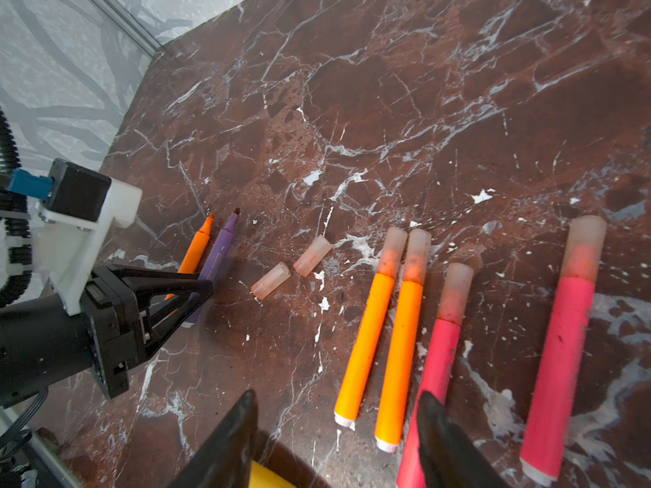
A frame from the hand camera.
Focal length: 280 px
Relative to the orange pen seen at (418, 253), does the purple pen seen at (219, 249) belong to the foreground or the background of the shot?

the background

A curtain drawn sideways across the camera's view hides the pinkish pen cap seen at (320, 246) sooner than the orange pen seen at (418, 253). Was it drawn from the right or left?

left

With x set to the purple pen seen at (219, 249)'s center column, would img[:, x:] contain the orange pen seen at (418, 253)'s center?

yes

